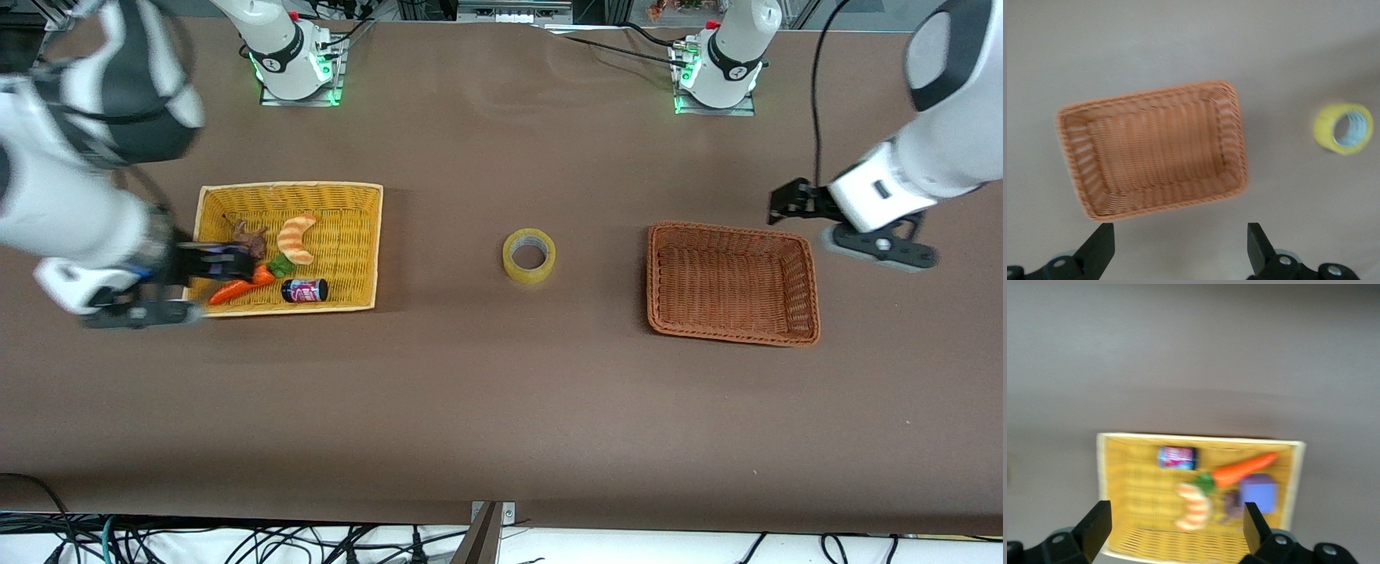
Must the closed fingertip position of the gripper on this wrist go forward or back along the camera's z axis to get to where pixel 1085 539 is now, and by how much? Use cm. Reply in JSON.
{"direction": "back", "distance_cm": 5.0}

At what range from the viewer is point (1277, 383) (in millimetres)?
467

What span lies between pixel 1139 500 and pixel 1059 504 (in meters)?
0.194

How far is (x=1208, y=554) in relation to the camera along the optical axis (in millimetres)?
501

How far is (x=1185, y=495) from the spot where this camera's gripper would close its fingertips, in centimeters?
33.7

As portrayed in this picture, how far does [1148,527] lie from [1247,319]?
51.2 centimetres

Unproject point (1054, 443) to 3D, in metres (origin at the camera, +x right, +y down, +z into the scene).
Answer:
(-0.314, 0.041, 0.503)

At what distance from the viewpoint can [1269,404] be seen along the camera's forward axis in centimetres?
47.5

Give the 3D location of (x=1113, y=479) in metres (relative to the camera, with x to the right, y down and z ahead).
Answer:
(-0.172, 0.116, 0.475)

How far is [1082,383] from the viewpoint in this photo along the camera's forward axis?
18.71 inches

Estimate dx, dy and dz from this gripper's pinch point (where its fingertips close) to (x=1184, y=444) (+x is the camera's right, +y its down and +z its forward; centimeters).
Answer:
(-1.2, -1.9, 29.8)

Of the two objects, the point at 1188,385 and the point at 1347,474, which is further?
the point at 1347,474

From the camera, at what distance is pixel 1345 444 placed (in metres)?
0.489

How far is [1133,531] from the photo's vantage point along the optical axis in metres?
0.537

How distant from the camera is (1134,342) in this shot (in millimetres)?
456

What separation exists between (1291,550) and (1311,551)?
0.013 meters

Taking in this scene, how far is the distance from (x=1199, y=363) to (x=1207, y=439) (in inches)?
6.30

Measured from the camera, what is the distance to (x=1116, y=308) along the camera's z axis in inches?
17.50

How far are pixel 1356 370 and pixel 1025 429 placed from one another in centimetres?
72.1

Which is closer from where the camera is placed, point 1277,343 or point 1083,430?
point 1277,343

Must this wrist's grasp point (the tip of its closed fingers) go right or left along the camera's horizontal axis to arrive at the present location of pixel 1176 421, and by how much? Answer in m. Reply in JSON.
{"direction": "left", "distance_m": 0.029}

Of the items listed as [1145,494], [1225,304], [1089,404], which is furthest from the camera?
[1145,494]

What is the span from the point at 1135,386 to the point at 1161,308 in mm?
163

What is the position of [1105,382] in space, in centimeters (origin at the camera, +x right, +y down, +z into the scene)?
(-18.9, -8.8, 47.4)

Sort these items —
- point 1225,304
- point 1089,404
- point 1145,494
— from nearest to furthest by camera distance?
point 1225,304 < point 1089,404 < point 1145,494

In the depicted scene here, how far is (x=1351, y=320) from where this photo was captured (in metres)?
0.440
